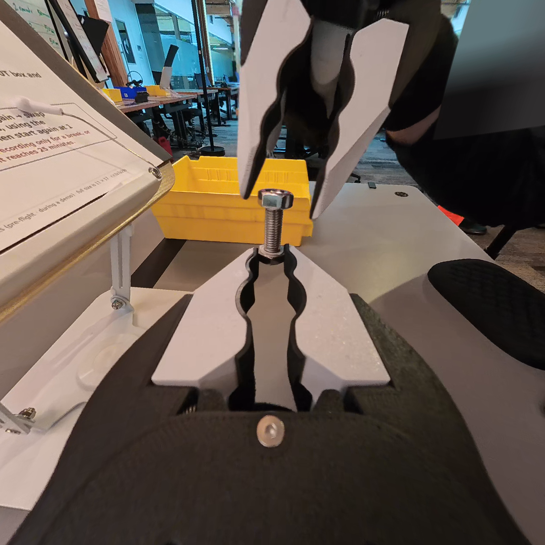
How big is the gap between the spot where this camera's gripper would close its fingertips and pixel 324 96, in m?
0.115

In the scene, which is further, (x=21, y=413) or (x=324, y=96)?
(x=21, y=413)

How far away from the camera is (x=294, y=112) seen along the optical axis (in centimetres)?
17.0

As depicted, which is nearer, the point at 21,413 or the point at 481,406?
the point at 21,413

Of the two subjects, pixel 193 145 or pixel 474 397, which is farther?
pixel 193 145

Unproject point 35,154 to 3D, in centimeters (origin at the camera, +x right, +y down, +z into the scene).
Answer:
(-16.2, -8.1, 15.6)

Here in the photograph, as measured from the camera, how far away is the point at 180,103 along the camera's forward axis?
3125 millimetres

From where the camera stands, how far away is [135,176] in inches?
8.00

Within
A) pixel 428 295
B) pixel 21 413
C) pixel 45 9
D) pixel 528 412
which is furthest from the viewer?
pixel 45 9

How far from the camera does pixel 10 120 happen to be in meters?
0.156

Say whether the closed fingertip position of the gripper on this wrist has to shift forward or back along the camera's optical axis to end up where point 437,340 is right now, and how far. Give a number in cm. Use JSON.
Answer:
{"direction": "forward", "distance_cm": 13.4}

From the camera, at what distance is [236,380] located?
0.236 ft

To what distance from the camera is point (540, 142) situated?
0.733 ft

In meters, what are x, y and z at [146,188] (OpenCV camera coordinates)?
(-0.105, -0.070, 0.191)

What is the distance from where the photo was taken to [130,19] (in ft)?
15.846

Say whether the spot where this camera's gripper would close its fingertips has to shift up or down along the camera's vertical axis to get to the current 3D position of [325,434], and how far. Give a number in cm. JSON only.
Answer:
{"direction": "down", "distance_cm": 5.0}

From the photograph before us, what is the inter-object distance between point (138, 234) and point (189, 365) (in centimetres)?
47.4

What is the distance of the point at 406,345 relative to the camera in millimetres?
72

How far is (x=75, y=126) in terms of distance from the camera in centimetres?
19.3

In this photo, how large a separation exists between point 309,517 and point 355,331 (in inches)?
1.95

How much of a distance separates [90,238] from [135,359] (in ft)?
0.406

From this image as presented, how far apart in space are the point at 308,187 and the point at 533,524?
545mm

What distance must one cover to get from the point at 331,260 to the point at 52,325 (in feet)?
1.352

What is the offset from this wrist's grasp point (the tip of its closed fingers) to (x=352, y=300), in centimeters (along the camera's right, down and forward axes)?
(3.2, 2.6, -6.1)

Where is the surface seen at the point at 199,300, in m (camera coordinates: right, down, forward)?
(-0.029, 0.011, 0.091)

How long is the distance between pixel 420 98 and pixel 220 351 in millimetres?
253

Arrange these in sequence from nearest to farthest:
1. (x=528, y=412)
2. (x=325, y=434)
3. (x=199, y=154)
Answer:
(x=325, y=434), (x=528, y=412), (x=199, y=154)
